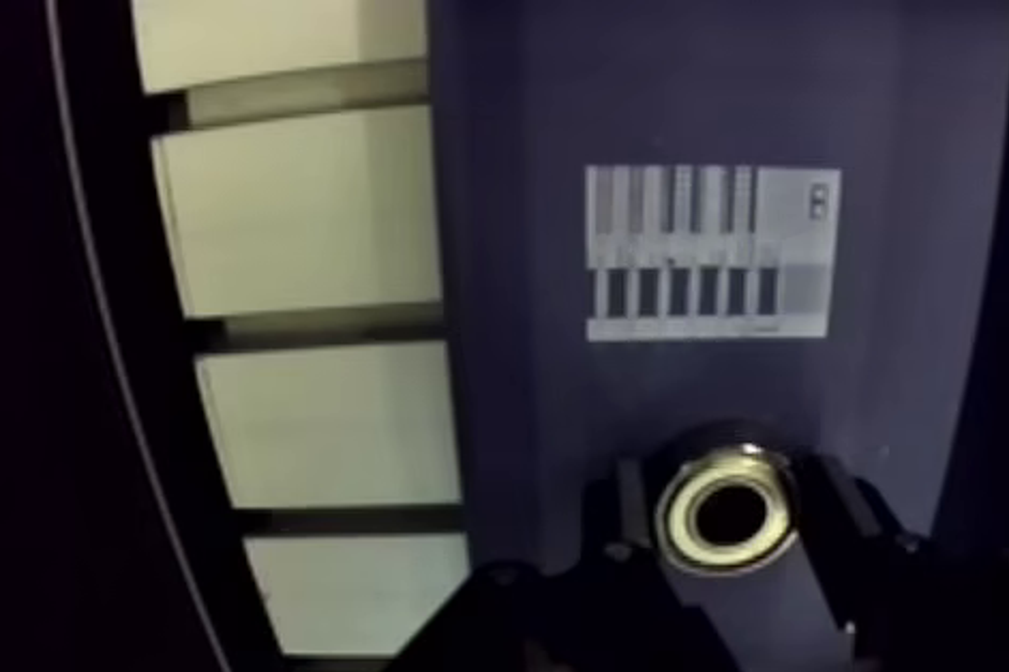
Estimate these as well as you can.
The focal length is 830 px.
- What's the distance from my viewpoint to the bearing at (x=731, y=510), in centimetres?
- about 17.9 centimetres
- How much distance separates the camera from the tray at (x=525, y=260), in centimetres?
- about 15.5 centimetres
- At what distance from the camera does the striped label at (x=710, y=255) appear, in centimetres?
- about 15.7 centimetres
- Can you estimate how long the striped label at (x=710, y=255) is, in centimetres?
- about 5.0 centimetres
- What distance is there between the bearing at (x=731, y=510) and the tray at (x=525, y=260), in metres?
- about 0.071 metres
